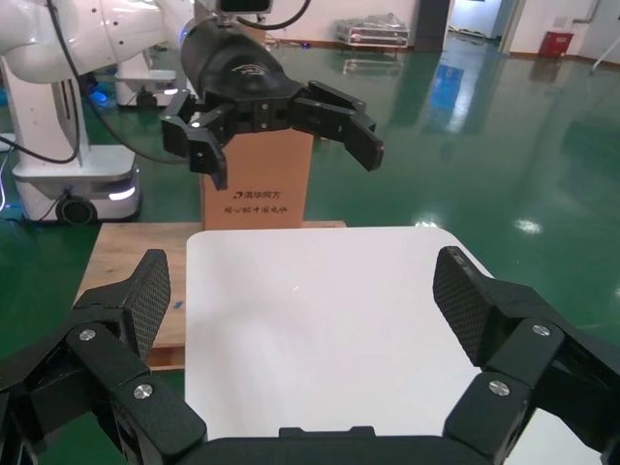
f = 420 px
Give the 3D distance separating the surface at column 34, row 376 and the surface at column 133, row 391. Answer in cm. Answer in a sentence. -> The real-world distance between the surface at column 34, row 376 and the surface at column 133, row 391 is approximately 2.7 cm.
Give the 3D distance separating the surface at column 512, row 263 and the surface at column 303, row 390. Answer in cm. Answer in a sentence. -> The real-world distance between the surface at column 512, row 263 and the surface at column 303, row 390 is approximately 169.2 cm.
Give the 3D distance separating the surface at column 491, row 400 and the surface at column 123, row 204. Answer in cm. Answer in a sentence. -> The real-world distance between the surface at column 491, row 400 and the surface at column 123, row 204 is approximately 214.4 cm.
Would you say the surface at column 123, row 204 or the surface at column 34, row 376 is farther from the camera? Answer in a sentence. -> Of the surface at column 123, row 204 and the surface at column 34, row 376, the one farther from the camera is the surface at column 123, row 204.
